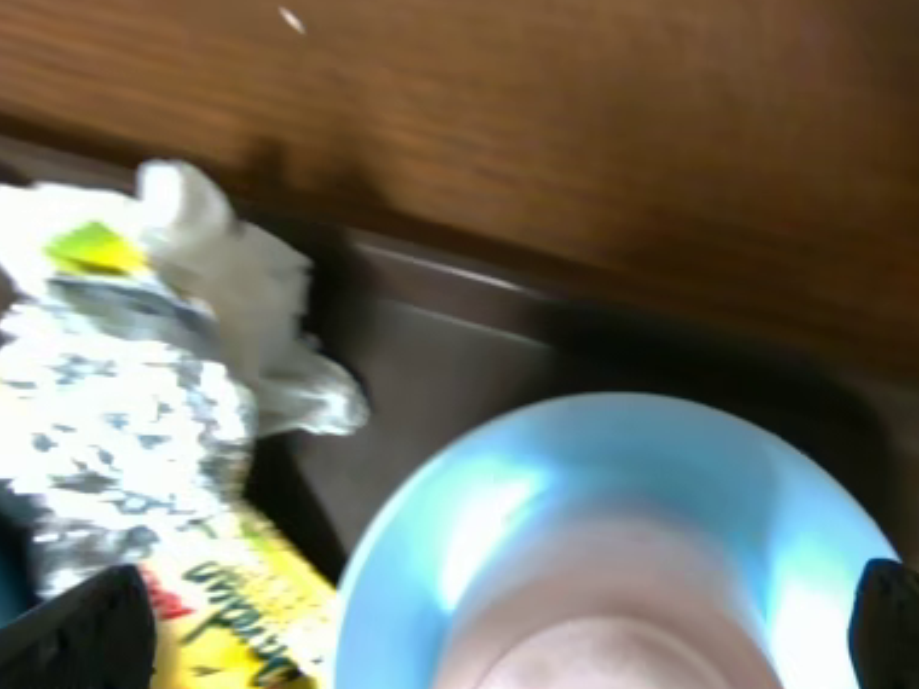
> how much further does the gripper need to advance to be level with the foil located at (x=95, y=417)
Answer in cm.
8.7cm forward.
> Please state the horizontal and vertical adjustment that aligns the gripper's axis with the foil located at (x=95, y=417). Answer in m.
It's 0.091m to the left and 0.020m down in the gripper's frame.
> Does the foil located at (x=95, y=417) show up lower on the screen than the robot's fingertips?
No.
